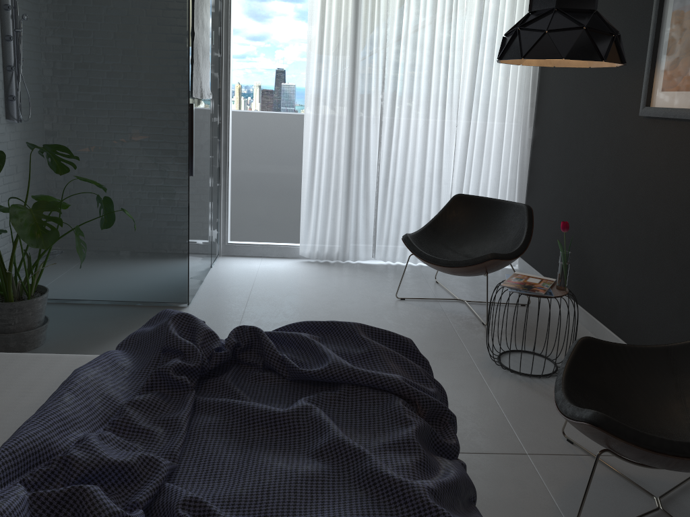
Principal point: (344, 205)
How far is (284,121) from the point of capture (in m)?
4.83

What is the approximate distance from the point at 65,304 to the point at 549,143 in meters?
3.53

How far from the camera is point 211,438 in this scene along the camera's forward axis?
1478 millimetres

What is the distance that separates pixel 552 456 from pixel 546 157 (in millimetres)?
2648

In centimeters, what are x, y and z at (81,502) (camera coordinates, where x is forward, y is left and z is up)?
(111, 49, -55)

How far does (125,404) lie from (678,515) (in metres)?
1.87

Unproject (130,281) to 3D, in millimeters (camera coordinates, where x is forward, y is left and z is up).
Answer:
(3725, 1343, -474)

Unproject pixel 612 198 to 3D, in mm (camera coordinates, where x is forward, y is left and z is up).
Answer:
(3485, -1568, 42)

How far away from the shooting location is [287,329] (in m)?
1.99

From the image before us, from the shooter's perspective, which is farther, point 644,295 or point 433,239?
point 433,239

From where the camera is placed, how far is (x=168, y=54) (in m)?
3.48

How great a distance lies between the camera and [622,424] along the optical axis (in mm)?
1761

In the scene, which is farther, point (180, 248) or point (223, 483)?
point (180, 248)

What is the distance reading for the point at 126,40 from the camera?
346 centimetres

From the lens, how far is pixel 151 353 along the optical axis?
1.81 m

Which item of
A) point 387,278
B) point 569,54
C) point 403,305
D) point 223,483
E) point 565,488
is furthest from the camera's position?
point 387,278

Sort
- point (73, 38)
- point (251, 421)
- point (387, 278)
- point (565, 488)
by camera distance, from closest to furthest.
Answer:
point (251, 421)
point (565, 488)
point (73, 38)
point (387, 278)

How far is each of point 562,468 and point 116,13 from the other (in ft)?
10.6

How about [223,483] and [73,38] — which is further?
[73,38]

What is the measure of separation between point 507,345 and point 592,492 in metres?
1.23

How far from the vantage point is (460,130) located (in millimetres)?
4807

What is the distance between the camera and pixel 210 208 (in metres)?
4.45

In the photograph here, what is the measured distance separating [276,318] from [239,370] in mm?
1857
